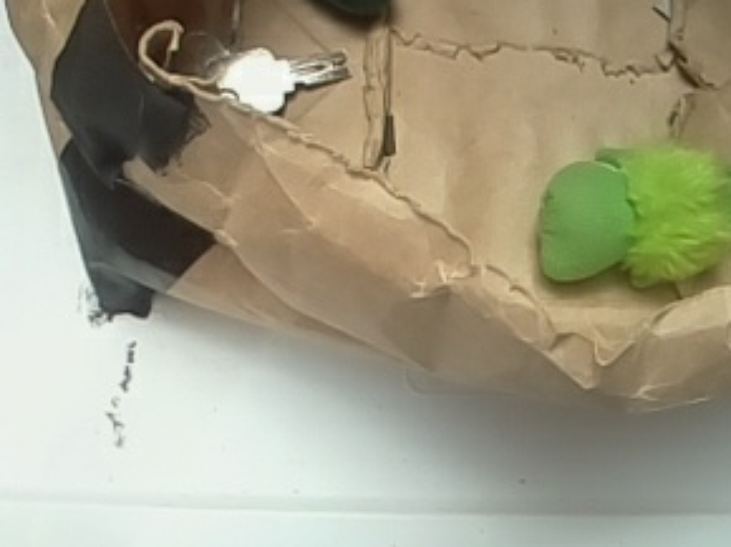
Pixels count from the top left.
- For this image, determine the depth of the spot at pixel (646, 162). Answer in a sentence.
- The camera sees the spot at pixel (646, 162) at a depth of 26.7 centimetres.
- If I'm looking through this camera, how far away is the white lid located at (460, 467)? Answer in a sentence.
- The white lid located at (460, 467) is at a depth of 27.6 centimetres.
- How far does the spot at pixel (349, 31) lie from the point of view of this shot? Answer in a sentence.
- The camera depth at the spot at pixel (349, 31) is 30.4 centimetres.
